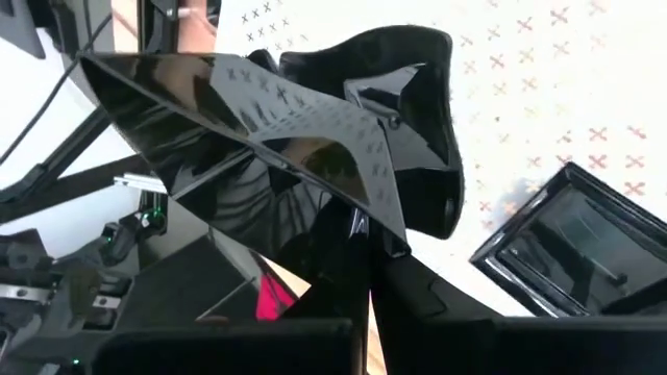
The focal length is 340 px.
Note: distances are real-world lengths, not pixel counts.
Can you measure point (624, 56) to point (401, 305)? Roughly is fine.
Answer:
Approx. 118 mm.
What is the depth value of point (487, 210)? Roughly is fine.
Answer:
Approx. 167 mm.
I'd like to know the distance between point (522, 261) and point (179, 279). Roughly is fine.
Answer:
Approx. 2649 mm.
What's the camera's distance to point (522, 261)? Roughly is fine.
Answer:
Approx. 146 mm.
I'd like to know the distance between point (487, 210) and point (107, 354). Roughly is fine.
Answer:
Approx. 164 mm.
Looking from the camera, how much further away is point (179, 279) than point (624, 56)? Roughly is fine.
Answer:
Approx. 2294 mm.
